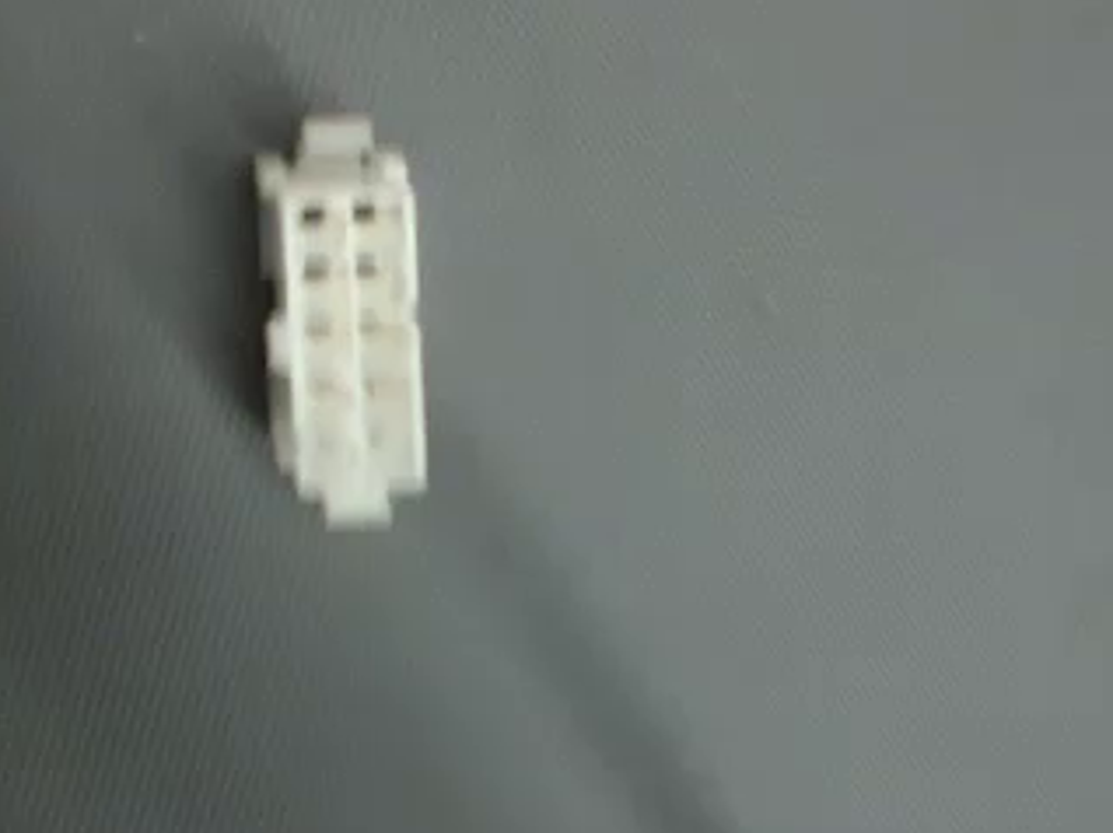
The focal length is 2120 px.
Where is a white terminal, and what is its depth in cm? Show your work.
Pixel: (337, 320)
Edges: (330, 118), (357, 523)
Span in the image = √((357 − 330)² + (523 − 118)²) = 406 px
Actual span ≈ 3.4 cm
Depth = focal length × actual span ÷ span in the image = 2120 × 3.4 ÷ 406 = 17.8 cm
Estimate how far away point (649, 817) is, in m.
0.200
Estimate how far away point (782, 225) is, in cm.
19.0
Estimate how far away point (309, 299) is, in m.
0.166
